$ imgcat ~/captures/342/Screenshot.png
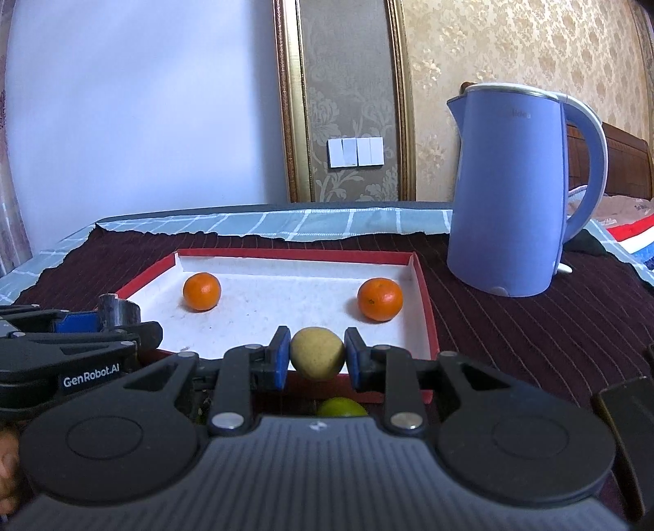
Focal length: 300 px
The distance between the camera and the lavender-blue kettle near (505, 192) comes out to 26.8cm.
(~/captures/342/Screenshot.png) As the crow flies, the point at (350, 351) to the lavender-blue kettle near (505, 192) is 26.0cm.
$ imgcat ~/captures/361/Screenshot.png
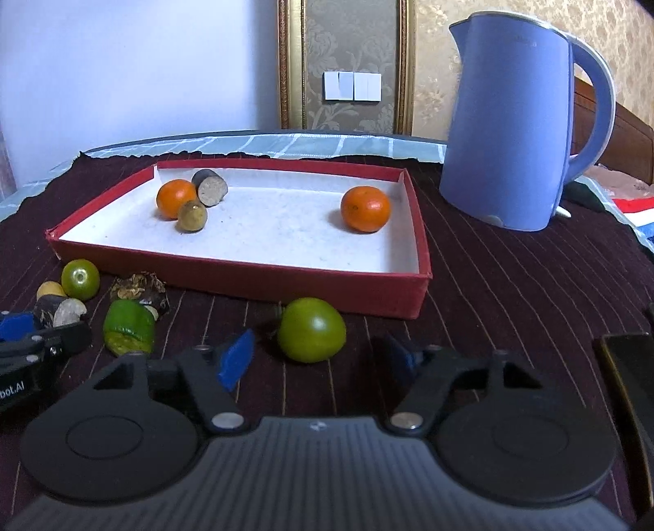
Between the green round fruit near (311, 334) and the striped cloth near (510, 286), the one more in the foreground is the green round fruit.
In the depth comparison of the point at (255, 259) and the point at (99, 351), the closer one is the point at (99, 351).
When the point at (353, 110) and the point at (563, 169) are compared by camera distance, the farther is the point at (353, 110).
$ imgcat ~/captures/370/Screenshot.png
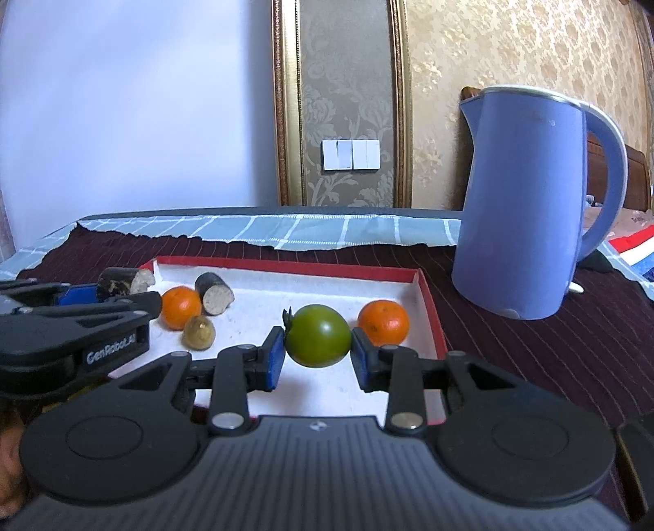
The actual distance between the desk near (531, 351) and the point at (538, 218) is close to 12.3cm.
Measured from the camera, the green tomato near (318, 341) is 12.9cm away.
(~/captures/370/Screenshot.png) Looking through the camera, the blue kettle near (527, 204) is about 23.3cm away.
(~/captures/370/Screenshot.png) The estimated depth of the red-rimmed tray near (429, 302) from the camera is 25.0cm.
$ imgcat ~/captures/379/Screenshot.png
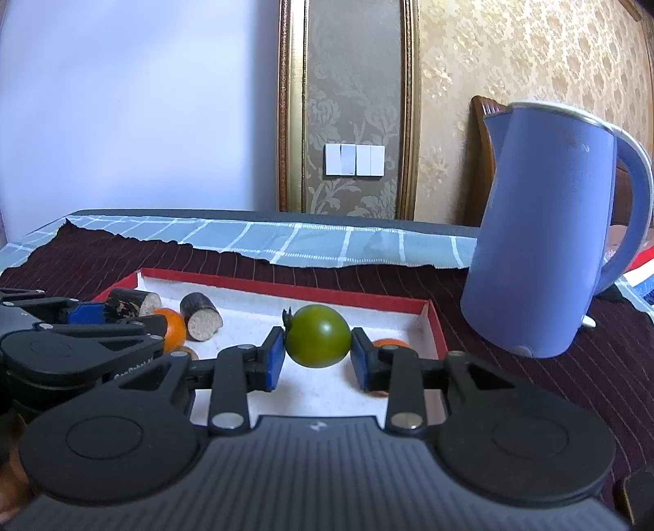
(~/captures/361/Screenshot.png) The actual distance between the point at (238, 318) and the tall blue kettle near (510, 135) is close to 29.1cm.
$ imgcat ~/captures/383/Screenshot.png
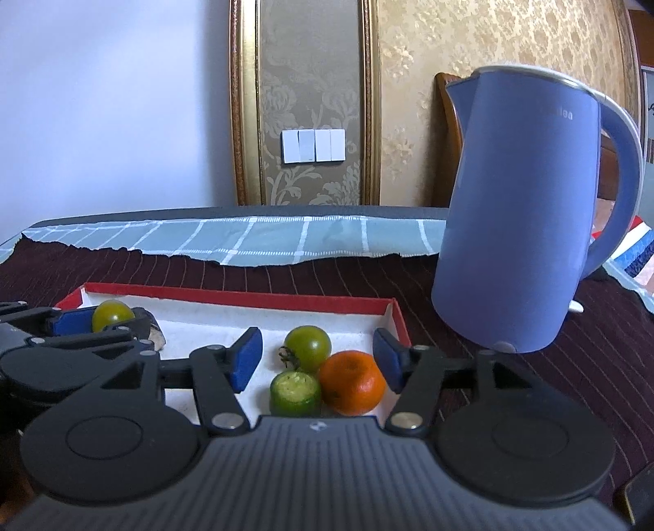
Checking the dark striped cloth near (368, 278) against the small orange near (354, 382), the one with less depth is the small orange.
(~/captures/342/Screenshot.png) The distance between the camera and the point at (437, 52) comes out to 83.7cm.
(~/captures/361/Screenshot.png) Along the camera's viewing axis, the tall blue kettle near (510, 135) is 23.8cm out.
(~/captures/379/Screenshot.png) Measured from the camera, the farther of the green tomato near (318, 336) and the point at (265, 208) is the point at (265, 208).
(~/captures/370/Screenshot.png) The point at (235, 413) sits 6.0cm from the camera.
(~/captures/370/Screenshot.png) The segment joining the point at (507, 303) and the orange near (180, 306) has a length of 32.0cm.
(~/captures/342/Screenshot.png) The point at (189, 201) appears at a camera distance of 100.1cm.
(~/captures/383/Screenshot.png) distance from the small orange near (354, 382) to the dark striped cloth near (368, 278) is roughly 17.3cm
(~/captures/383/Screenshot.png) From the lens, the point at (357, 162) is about 84.5cm away.
